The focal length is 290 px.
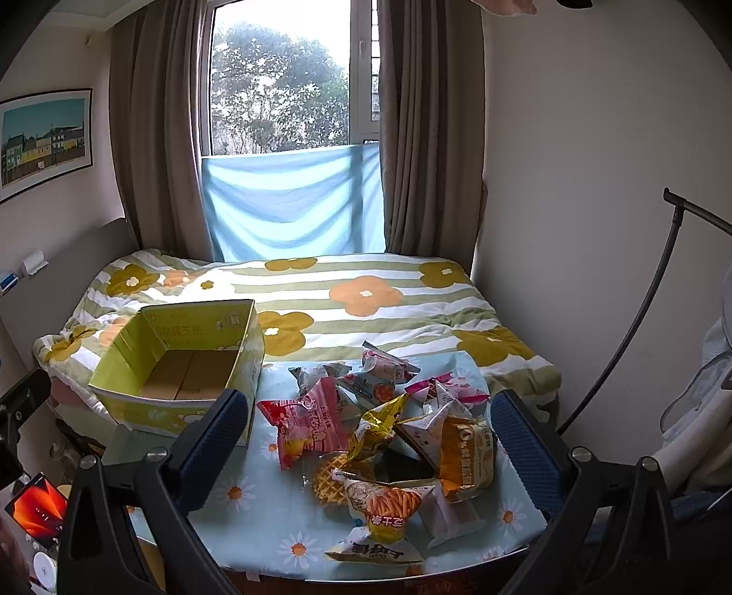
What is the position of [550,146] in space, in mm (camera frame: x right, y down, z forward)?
(604, -505, 711)

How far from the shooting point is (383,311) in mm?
1027

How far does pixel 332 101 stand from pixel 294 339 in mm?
1302

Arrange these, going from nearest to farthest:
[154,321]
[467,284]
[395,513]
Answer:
[395,513] < [154,321] < [467,284]

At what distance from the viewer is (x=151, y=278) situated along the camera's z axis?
1.157 meters

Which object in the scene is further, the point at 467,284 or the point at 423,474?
the point at 467,284

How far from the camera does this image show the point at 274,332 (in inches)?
35.99

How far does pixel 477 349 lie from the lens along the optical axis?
0.757 meters

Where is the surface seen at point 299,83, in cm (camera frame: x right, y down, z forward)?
(-36.9, -120.9, 126.9)

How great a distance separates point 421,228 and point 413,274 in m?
0.389

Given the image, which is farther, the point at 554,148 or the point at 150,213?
the point at 150,213

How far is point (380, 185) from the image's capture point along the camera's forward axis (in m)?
1.518

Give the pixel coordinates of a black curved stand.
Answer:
(643, 308)

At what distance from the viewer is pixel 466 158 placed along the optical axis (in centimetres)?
126.4

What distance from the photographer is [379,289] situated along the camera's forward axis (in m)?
1.154

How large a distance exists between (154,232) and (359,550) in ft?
6.260

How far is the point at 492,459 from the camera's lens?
0.995 feet

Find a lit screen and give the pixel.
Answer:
(36,509)

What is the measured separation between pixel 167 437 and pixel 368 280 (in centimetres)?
96.5
